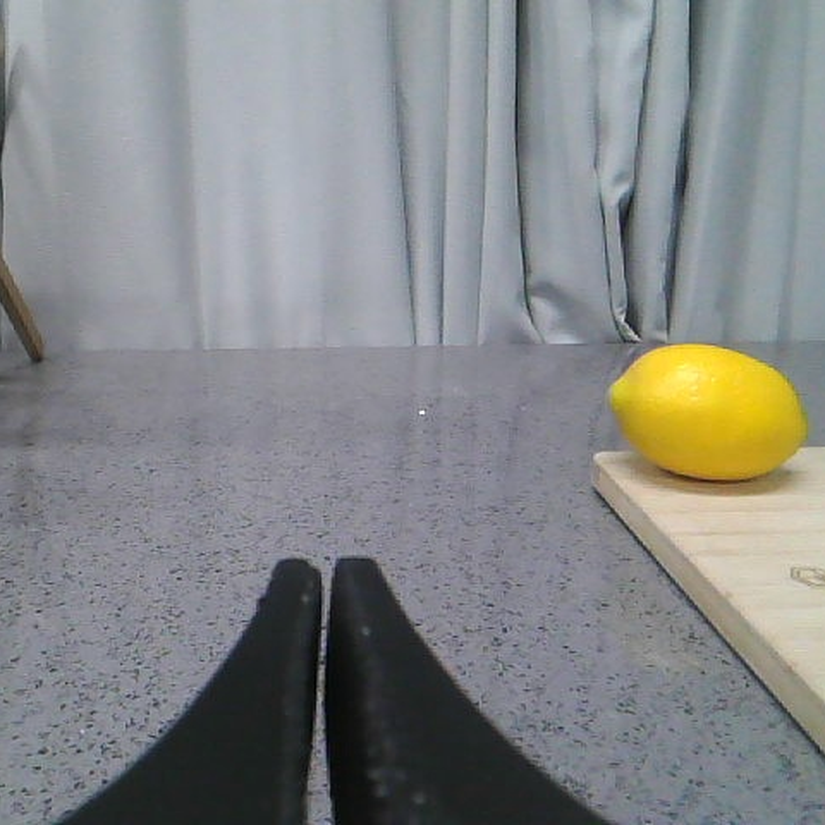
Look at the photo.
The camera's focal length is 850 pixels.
Tell me the distance from the camera to the lemon at 707,411.

about 0.384 m

Jaw opening for the lemon at 707,411?

about 0.061 m

